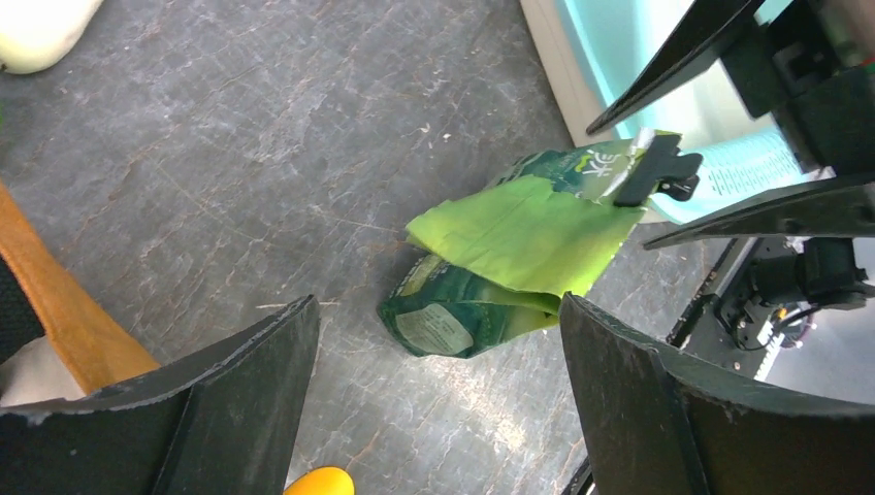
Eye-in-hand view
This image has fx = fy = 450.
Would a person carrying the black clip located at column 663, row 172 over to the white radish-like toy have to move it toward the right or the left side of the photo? Left
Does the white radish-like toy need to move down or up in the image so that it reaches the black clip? Down
